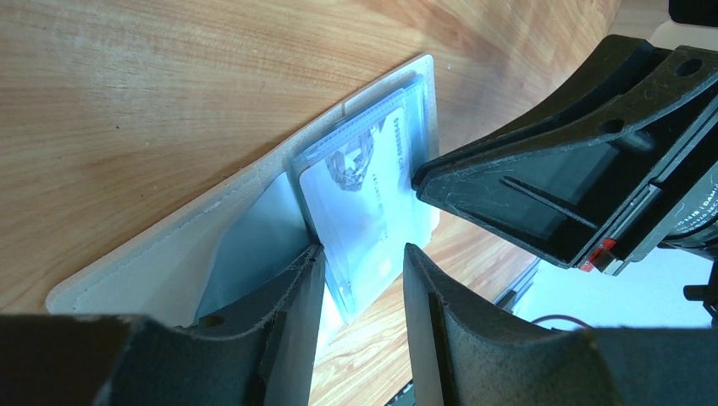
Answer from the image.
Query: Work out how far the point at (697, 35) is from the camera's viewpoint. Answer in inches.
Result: Depth: 6.4 inches.
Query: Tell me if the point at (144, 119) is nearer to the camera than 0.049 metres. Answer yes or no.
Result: no
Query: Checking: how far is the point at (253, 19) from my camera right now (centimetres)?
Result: I'd say 9.8 centimetres.
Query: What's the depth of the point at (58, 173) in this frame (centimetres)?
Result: It's about 7.6 centimetres away.
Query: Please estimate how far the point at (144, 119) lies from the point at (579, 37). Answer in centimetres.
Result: 44.1 centimetres
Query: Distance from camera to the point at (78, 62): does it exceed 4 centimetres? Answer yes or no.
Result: yes
